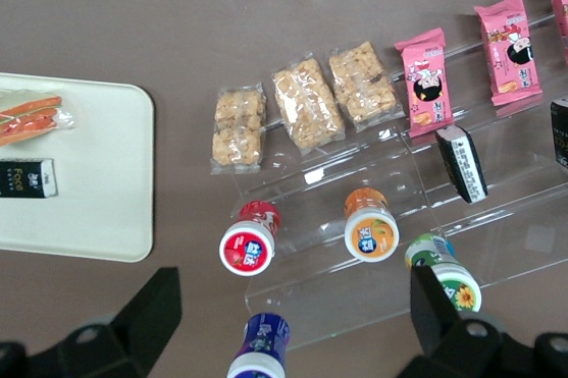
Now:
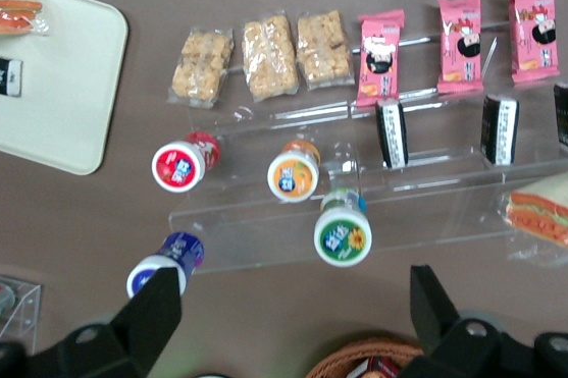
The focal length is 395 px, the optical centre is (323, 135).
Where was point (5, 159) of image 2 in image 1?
[55, 261]
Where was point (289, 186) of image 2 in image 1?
[370, 247]
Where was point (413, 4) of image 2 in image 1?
[445, 17]
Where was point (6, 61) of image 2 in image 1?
[38, 163]
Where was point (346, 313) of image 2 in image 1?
hidden
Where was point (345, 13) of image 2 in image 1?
[375, 41]
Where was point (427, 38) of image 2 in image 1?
[466, 48]
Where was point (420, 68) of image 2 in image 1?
[465, 82]
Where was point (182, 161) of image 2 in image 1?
[250, 243]
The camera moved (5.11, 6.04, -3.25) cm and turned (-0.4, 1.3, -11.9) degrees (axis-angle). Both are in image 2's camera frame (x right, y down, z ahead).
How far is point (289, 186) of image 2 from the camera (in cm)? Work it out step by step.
Match in image 1: (370, 247)
Lens distortion: small
Without the rotation = (370, 247) rotated by (0.4, -1.3, 11.9) degrees = (337, 250)
Disparity in y = 250 − 186 = 64 px
Pixels from centre = 250 − 135 = 115 px
Depth = (focal length × move down − pixels from centre × move ahead) / disparity = (395 × 6.04 − 115 × (-3.25)) / 64 = (2385.8 − (-373.75)) / 64 = 2759.55 / 64 = 43.1 cm
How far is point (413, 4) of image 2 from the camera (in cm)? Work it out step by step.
Match in image 1: (445, 17)
Lens distortion: small
Without the rotation = (445, 17) rotated by (0.4, -1.3, 11.9) degrees = (457, 42)
Disparity in x = 457 − 413 = 44 px
Pixels from centre = 457 − 323 = 134 px
Depth = (focal length × move right − pixels from centre × move ahead) / disparity = (395 × 5.11 − 134 × (-3.25)) / 44 = (2018.45 − (-435.5)) / 44 = 2453.95 / 44 = 55.8 cm
